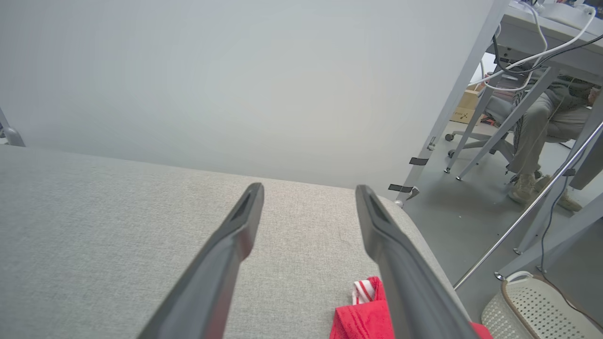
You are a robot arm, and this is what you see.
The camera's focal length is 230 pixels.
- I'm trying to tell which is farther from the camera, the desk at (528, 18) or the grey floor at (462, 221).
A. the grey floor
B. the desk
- A. the grey floor
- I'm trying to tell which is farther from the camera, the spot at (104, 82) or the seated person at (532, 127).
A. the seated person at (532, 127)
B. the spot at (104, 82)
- A. the seated person at (532, 127)
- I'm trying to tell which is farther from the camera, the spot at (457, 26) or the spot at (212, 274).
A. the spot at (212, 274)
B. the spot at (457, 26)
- B. the spot at (457, 26)
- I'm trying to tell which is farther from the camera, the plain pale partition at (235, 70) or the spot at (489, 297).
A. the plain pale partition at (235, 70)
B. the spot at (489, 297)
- B. the spot at (489, 297)
